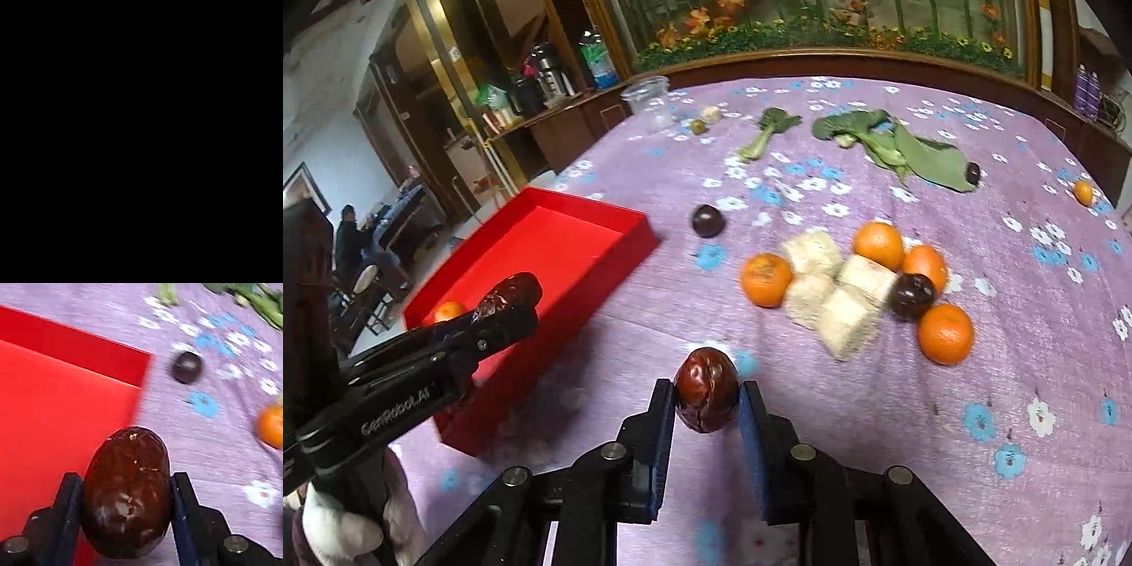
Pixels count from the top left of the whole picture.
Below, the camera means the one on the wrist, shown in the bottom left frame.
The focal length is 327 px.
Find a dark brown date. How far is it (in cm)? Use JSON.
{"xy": [127, 491], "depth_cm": 10.1}
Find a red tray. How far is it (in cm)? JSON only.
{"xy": [21, 337], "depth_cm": 24.8}
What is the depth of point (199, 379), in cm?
27.9
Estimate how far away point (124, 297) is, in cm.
35.7
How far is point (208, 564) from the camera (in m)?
0.075
